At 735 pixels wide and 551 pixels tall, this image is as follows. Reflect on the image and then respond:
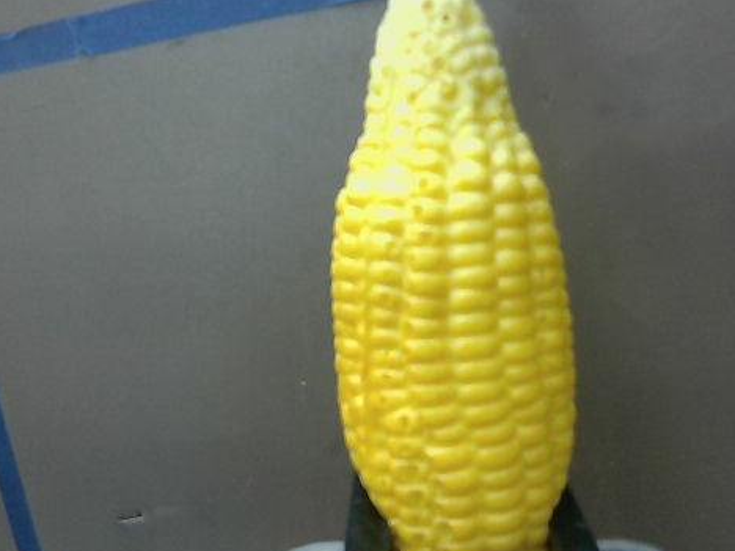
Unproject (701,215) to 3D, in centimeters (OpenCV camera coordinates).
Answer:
(7.0, -1.2, 14.8)

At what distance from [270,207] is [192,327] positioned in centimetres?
4.3

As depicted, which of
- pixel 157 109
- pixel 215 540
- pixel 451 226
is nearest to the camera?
pixel 451 226

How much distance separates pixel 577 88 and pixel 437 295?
0.058 meters

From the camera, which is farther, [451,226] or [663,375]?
[663,375]

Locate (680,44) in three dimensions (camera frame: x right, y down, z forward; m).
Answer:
(0.063, -0.046, 0.141)

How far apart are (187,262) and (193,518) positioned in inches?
3.08

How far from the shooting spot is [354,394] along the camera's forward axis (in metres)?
0.139

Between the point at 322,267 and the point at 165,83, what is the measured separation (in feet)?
0.199

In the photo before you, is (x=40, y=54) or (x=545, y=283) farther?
(x=40, y=54)

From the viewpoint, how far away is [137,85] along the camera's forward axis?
7.30 inches

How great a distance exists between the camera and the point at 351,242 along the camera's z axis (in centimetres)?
13.3

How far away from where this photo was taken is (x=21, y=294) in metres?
0.218

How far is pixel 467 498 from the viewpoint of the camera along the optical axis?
0.129m

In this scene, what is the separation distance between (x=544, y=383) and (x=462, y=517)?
28 millimetres

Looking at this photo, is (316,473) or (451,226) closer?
(451,226)

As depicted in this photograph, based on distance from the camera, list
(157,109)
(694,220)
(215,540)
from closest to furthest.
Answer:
(694,220) < (157,109) < (215,540)

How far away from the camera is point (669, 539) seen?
0.170m

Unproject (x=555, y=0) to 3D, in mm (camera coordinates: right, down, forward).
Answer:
(39, -57, 147)

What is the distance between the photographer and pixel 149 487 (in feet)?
0.724

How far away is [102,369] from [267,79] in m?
0.100

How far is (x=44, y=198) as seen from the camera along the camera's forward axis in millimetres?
205

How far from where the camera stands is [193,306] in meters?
0.198
